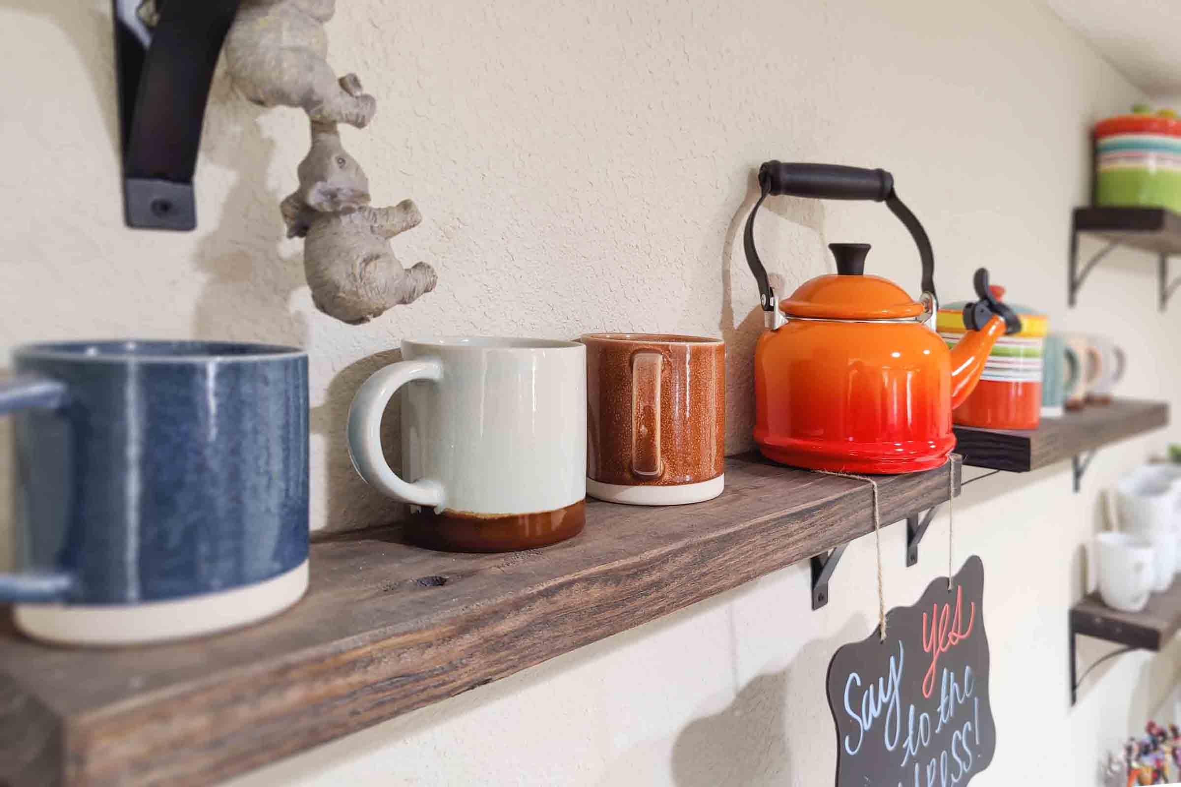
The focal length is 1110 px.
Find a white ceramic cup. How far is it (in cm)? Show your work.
Pixel: (483, 438)
Edges: (358, 391), (585, 478)
Size in pixels = sqrt((585 - 358)^2 + (478 - 391)^2) = 243 px
Physical size: about 12.7 cm
Distance = focal length * physical size / size in pixels = 1110 * 12.7 / 243 = 58.0 cm
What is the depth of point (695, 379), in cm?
68.0
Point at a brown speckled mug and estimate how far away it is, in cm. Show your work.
Pixel: (656, 418)
Edges: (653, 334), (657, 504)
Size in pixels = sqrt((657 - 653)^2 + (504 - 334)^2) = 170 px
Physical size: about 10.4 cm
Distance = focal length * physical size / size in pixels = 1110 * 10.4 / 170 = 67.9 cm
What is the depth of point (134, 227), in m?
0.545
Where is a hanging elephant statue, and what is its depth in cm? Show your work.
Pixel: (350, 236)
Edges: (312, 120), (381, 312)
Size in pixels = sqrt((381 - 312)^2 + (312 - 120)^2) = 204 px
Physical size: about 9.9 cm
Distance = focal length * physical size / size in pixels = 1110 * 9.9 / 204 = 53.9 cm
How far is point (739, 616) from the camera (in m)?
0.879
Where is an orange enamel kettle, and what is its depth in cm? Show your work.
Pixel: (862, 346)
Edges: (827, 164), (884, 471)
Size in pixels = sqrt((884 - 827)^2 + (471 - 164)^2) = 312 px
Physical size: about 22.3 cm
Distance = focal length * physical size / size in pixels = 1110 * 22.3 / 312 = 79.3 cm
